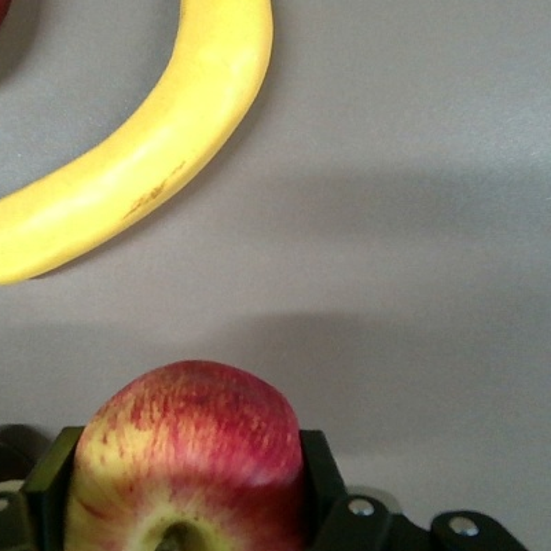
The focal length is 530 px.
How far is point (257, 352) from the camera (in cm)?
25.4
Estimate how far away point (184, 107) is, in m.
0.203
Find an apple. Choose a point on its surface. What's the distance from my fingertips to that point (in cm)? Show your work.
Where the fingertips would meet: at (192, 471), depth ≈ 16.4 cm
Apple: at (186, 491), depth ≈ 12.3 cm
Ahead = object depth - fingertip depth = 12.3 - 16.4 = -4.1 cm
Right of the fingertips ≈ 0.1 cm
Down from the fingertips ≈ -1.1 cm
Distance = √(ahead² + right² + down²) = √((-4.1)² + 0.1² + (-1.1)²) = 4.2 cm
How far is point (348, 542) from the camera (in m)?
0.100
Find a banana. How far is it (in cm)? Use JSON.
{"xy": [51, 221], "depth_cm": 21.3}
